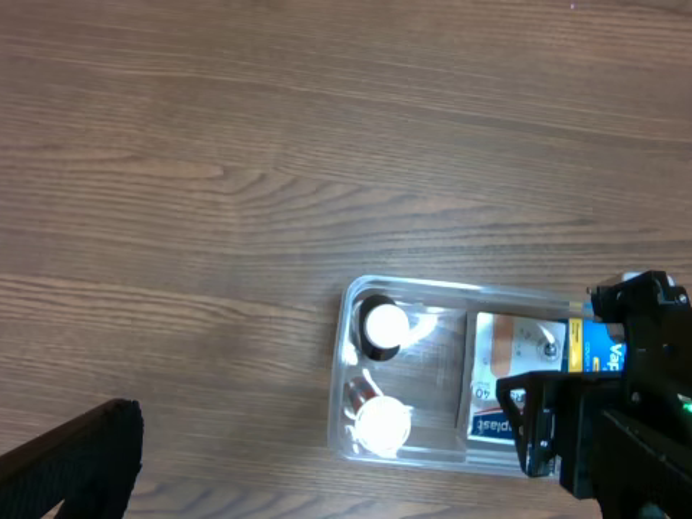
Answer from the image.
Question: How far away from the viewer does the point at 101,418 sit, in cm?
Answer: 8.3 cm

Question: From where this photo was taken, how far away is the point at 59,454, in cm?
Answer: 7.2 cm

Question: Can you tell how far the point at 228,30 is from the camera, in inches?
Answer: 18.5 in

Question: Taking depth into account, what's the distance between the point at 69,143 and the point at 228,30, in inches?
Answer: 7.3 in

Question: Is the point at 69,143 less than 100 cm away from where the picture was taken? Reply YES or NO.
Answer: YES

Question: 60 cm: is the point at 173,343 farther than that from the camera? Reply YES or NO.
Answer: NO

